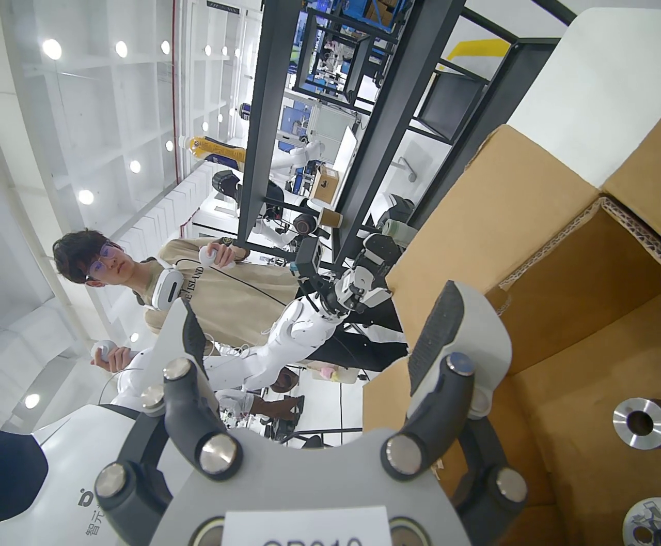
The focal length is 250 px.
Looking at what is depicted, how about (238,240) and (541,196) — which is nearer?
(541,196)

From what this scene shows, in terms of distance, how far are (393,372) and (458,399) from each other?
0.941 ft

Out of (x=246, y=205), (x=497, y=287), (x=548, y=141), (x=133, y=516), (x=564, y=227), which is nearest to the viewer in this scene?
(x=133, y=516)

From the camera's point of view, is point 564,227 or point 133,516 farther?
point 564,227

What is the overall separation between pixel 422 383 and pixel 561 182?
0.18 metres

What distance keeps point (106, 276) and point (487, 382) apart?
3.571ft

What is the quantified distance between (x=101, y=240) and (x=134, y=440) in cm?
104.0

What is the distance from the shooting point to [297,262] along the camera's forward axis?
0.41 m

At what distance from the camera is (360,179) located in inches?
30.40

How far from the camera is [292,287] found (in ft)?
2.98

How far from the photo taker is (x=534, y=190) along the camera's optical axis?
180 millimetres

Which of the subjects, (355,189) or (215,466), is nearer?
(215,466)

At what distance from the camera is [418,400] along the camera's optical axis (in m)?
0.07

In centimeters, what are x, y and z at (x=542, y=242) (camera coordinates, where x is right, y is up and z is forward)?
(15.6, 1.8, 17.2)

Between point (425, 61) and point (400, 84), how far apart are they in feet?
0.39

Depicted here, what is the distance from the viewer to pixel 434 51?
1.557 ft

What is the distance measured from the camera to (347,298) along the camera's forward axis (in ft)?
1.42

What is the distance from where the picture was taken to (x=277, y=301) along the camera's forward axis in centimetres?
88.7

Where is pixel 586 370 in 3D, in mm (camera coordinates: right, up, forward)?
(279, -111, 246)

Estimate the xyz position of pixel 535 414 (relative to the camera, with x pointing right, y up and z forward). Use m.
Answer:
(0.255, -0.180, 0.286)

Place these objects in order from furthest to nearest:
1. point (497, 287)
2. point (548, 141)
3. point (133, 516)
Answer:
point (548, 141) → point (497, 287) → point (133, 516)

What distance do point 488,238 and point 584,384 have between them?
203 mm

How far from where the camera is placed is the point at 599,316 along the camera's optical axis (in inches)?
8.95
